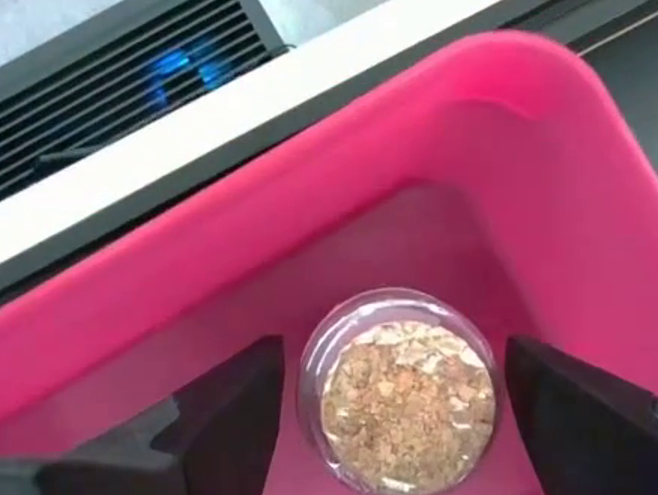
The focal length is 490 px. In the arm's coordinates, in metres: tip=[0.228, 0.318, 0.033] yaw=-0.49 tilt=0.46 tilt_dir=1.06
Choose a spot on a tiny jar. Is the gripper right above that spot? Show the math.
Tiny jar: at (400, 387)
Going straight down, the gripper lands at: (397, 354)
Gap right in the picture ≈ -0.002 m
Gap up in the picture ≈ -0.005 m
Picture right, in the arm's axes = (cos(yaw), sin(yaw)) = (cos(-0.49), sin(-0.49)) = (0.882, -0.471)
Picture up, in the arm's axes = (-sin(yaw), cos(yaw)) = (0.471, 0.882)
Move = gap right * picture right + gap up * picture up = -0.002 * (0.882, -0.471) + (-0.005) * (0.471, 0.882) = (-0.004, -0.003) m
Target = tip + move = (0.228, 0.318) + (-0.004, -0.003) = (0.224, 0.315) m
Distance to move = sqrt((-0.004)^2 + (-0.003)^2) = 0.005 m
Lined up (within 0.02 m)? 0.005 < 0.02, so yes
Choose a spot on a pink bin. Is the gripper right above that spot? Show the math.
Pink bin: at (470, 191)
Going straight down, the gripper lands at: (397, 354)
Gap right in the picture ≈ 0.024 m
Gap up in the picture ≈ 0.044 m
Picture right, in the arm's axes = (cos(yaw), sin(yaw)) = (cos(-0.49), sin(-0.49)) = (0.882, -0.471)
Picture up, in the arm's axes = (-sin(yaw), cos(yaw)) = (0.471, 0.882)
Move = gap right * picture right + gap up * picture up = 0.024 * (0.882, -0.471) + 0.044 * (0.471, 0.882) = (0.042, 0.028) m
Target = tip + move = (0.228, 0.318) + (0.042, 0.028) = (0.270, 0.346) m
Distance to move = sqrt(0.042^2 + 0.028^2) = 0.050 m
Lined up (within 0.02 m)? 0.050 >= 0.02, so no
